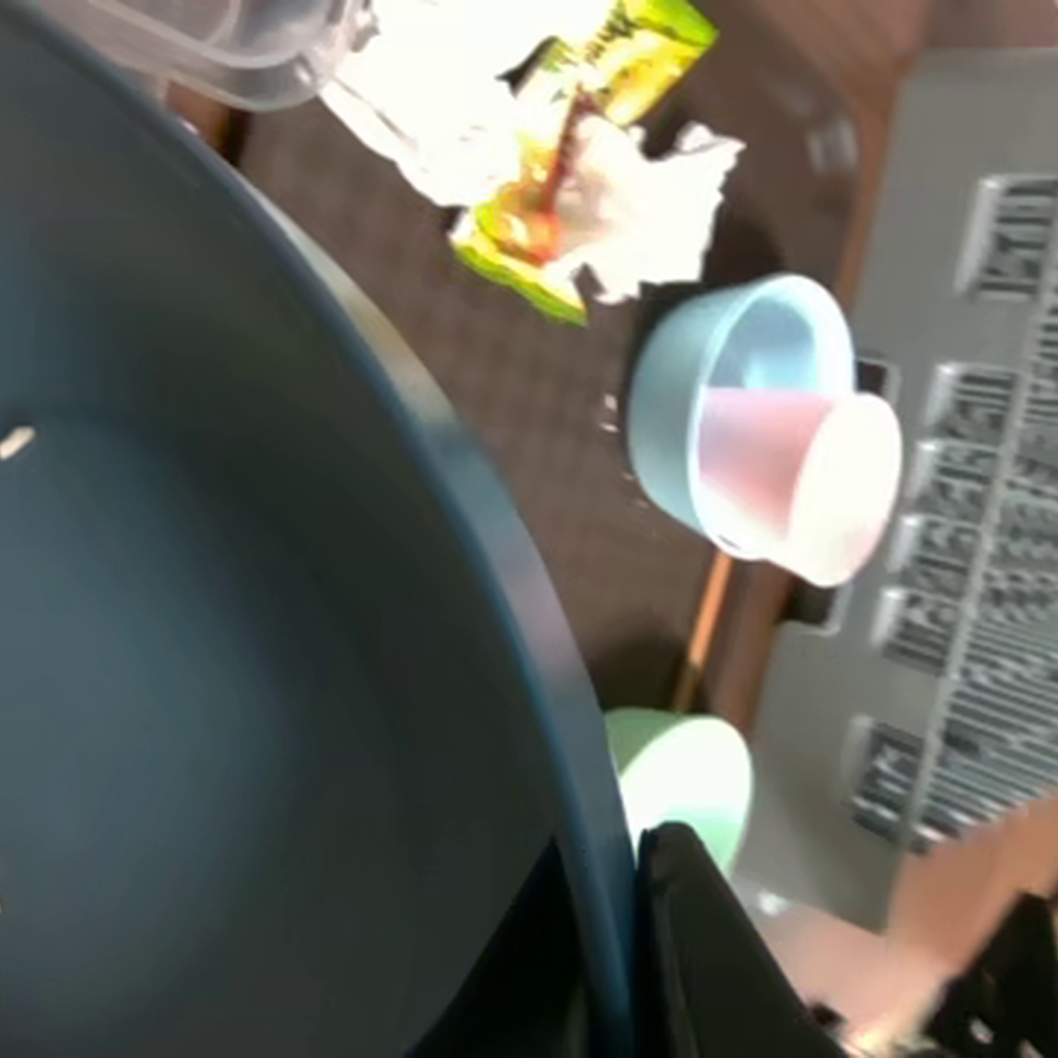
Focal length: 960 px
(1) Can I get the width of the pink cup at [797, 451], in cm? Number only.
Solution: 8.4
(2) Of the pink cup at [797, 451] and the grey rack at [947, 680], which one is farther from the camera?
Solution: grey rack
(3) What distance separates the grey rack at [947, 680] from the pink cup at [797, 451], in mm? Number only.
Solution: 193
